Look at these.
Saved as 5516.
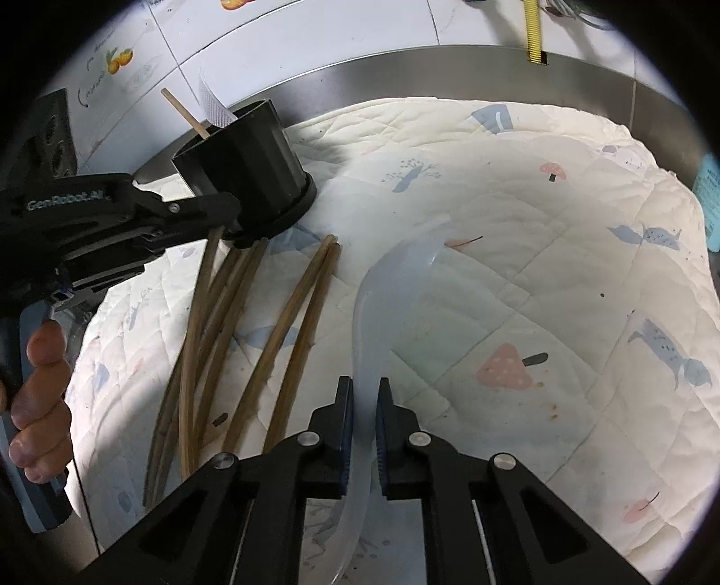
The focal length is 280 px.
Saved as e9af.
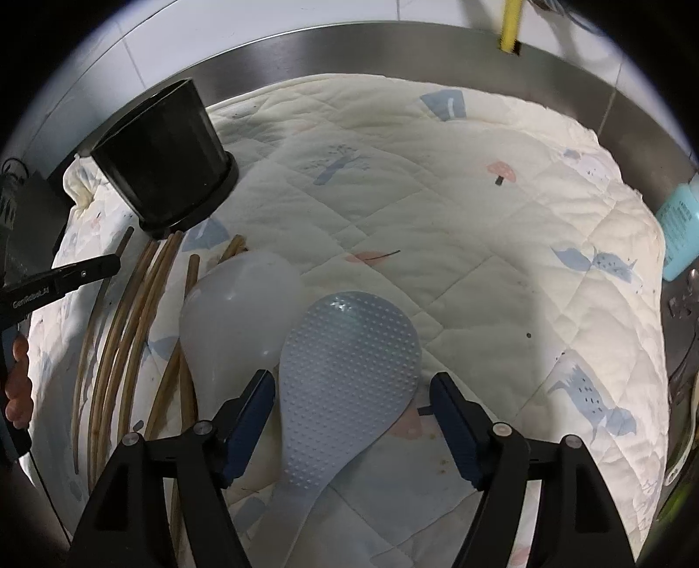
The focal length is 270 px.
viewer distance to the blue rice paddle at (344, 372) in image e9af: 117 millimeters
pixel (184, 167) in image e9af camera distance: 155 millimeters
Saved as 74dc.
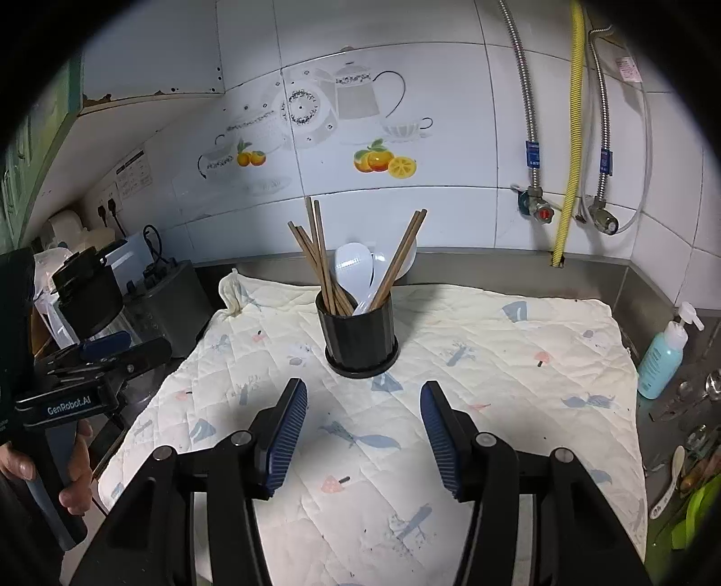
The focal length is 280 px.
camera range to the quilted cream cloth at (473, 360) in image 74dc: 384 millimeters
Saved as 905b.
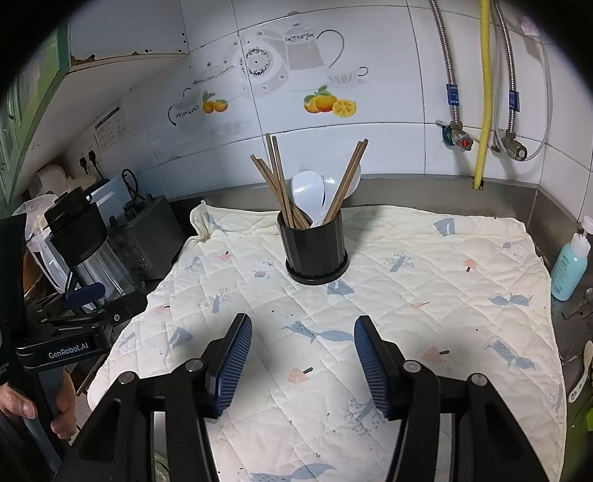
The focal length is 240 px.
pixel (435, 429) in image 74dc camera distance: 99 millimeters
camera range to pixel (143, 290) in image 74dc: 415 millimeters
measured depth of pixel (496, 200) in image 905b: 384 millimeters
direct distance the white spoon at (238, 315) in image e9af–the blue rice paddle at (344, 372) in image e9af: 65 millimeters
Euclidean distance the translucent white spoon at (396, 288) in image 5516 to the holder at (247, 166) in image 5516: 150 millimeters
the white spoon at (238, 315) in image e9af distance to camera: 136 millimeters
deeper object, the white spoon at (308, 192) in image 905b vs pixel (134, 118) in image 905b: pixel (134, 118) in image 905b
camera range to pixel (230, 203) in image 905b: 558 millimeters
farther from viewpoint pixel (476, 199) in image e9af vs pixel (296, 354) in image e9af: pixel (476, 199) in image e9af
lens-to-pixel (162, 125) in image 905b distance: 491 millimeters
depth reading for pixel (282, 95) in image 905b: 410 millimeters
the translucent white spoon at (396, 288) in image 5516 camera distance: 159 millimeters
